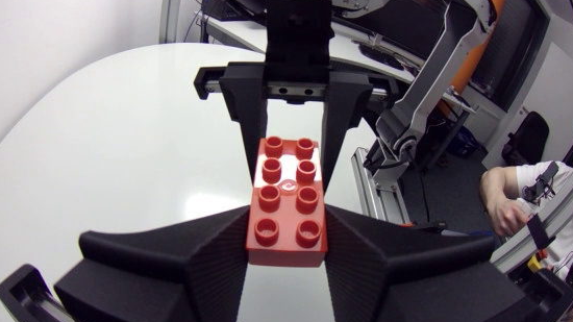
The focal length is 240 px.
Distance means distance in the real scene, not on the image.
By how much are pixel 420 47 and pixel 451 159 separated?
1356 mm

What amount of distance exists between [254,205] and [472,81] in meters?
3.21

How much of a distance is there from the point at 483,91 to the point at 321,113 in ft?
9.49

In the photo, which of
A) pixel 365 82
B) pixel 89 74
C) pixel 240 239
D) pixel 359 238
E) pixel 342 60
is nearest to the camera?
pixel 359 238

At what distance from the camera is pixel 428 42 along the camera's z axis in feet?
4.77

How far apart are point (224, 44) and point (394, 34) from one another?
121.8 cm

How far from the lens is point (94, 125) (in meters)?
0.38

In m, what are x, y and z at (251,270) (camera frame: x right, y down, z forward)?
(-0.048, 0.152, 0.301)

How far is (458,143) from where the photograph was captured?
2.14 metres

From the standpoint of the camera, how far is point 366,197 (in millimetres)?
431

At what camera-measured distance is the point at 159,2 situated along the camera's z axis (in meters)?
0.86

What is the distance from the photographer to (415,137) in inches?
14.53

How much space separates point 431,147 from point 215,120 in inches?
77.17

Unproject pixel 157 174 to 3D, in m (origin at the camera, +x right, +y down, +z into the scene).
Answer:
(-0.220, 0.026, 0.364)

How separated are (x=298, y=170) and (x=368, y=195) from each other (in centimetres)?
34.7

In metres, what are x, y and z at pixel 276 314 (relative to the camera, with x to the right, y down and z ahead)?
(-0.012, 0.201, 0.264)

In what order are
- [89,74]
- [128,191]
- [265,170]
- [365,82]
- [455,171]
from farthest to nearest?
1. [455,171]
2. [89,74]
3. [128,191]
4. [365,82]
5. [265,170]

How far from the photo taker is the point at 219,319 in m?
0.06

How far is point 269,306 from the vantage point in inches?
10.59

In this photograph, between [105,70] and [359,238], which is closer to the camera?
[359,238]

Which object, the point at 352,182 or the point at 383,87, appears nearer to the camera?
the point at 383,87

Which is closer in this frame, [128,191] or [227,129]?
[128,191]

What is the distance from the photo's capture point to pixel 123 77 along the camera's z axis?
1.734 ft
